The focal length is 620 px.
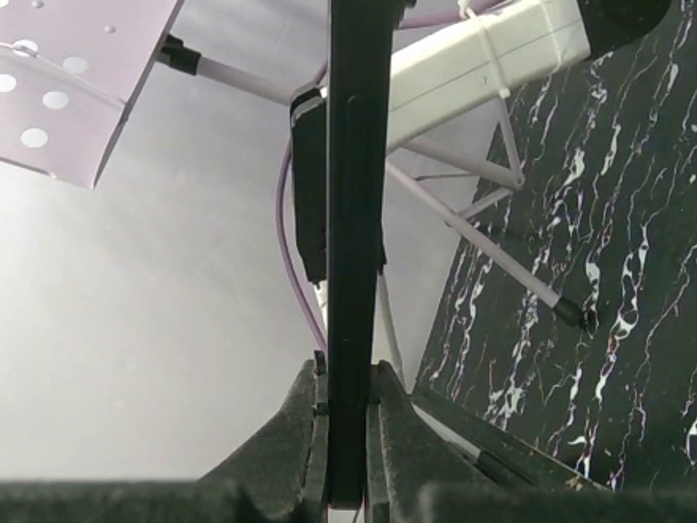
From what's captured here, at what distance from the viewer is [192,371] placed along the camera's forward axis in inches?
33.46

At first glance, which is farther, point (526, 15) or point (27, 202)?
point (27, 202)

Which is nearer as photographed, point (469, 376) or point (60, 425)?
point (469, 376)

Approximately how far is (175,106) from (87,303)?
283 mm

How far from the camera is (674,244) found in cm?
49.2

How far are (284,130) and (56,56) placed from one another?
0.363 m

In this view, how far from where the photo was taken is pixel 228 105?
0.852 m

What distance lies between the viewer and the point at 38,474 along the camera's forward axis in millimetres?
805

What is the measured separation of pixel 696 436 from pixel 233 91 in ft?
2.249

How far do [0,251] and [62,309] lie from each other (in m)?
0.104

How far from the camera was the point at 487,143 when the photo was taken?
927 mm

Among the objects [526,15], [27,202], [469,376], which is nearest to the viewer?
[526,15]

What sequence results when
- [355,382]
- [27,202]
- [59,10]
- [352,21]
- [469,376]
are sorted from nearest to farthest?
[352,21] → [355,382] → [59,10] → [469,376] → [27,202]

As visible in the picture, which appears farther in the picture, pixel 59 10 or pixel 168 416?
pixel 168 416

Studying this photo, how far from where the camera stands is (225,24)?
849mm

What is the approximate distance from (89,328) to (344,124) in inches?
31.96

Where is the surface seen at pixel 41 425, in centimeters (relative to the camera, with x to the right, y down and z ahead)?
(-40.2, 21.5, 80.4)

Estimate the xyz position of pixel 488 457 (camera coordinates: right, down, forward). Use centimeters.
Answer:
(14.8, 20.7, 64.4)

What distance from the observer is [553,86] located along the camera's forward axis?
2.536ft

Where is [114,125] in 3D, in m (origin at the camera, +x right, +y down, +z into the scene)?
(-0.192, -0.111, 0.517)

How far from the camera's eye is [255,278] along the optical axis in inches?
34.16

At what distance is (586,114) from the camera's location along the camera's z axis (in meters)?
0.679

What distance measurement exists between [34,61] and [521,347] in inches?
21.04
